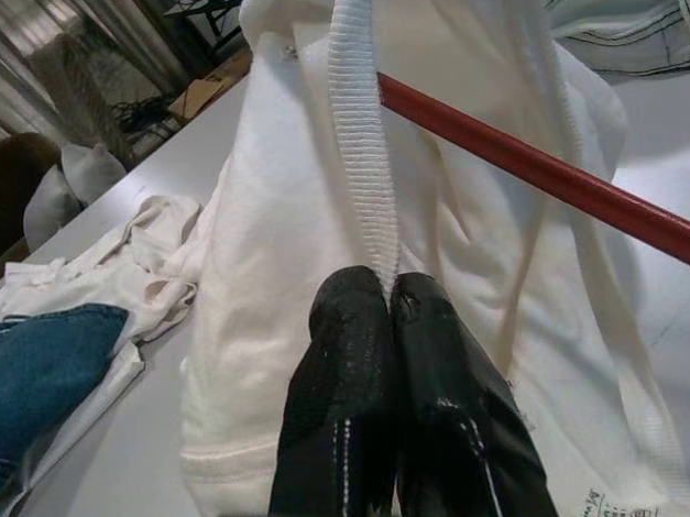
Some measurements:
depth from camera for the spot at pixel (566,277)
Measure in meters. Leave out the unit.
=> 0.136
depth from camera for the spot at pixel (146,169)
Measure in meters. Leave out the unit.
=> 0.658
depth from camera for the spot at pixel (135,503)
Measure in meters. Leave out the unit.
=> 0.254
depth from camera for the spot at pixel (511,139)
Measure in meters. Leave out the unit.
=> 0.097
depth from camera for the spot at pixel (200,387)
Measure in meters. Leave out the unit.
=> 0.132
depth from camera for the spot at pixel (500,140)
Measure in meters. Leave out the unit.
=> 0.096
